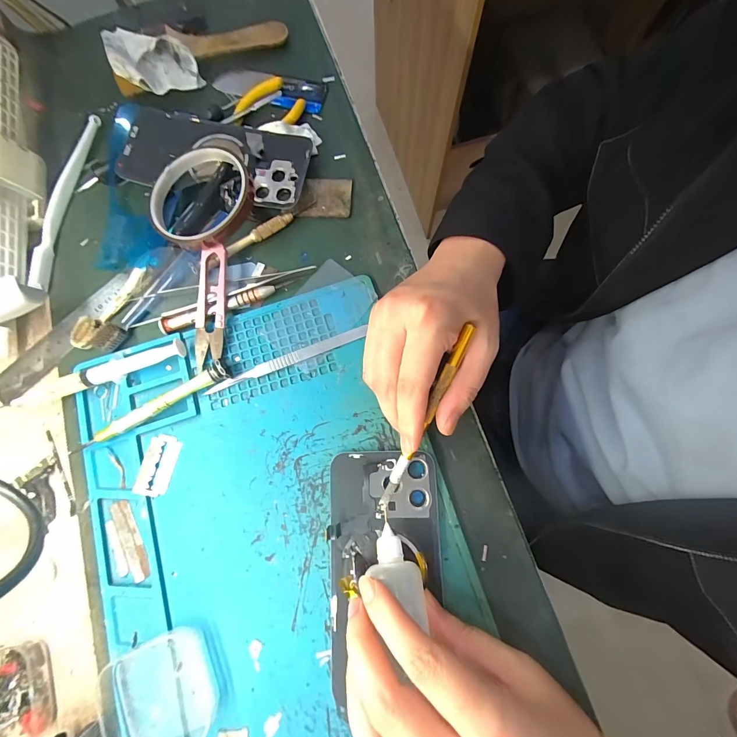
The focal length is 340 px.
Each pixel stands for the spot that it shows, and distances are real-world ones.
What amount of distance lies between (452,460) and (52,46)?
1.802 ft

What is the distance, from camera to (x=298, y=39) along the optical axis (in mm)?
335

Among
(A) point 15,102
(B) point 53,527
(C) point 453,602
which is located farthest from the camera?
(A) point 15,102

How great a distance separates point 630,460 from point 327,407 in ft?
0.785

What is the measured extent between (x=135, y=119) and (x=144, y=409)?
25.3 cm

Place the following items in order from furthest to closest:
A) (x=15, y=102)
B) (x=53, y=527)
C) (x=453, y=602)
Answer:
1. (x=15, y=102)
2. (x=53, y=527)
3. (x=453, y=602)

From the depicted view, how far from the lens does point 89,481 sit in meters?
0.249

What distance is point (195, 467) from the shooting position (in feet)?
0.827

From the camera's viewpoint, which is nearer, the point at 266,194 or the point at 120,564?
the point at 120,564

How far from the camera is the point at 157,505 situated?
0.804 ft

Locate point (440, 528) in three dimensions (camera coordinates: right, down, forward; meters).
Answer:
(0.051, 0.112, 0.236)

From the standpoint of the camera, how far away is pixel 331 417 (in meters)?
0.256

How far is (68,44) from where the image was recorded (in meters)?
0.335

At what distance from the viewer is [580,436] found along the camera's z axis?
0.317m

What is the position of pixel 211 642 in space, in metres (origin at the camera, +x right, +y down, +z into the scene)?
(-0.105, 0.183, 0.225)

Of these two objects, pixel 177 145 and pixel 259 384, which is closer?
pixel 259 384

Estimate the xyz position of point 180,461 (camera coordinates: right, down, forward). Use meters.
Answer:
(-0.141, 0.070, 0.253)

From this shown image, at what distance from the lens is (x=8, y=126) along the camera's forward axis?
284mm

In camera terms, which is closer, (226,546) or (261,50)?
(226,546)

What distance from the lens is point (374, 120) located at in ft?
3.905

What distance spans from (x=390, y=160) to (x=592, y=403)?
3.915 feet

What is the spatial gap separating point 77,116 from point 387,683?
1.691 ft

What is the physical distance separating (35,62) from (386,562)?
556mm
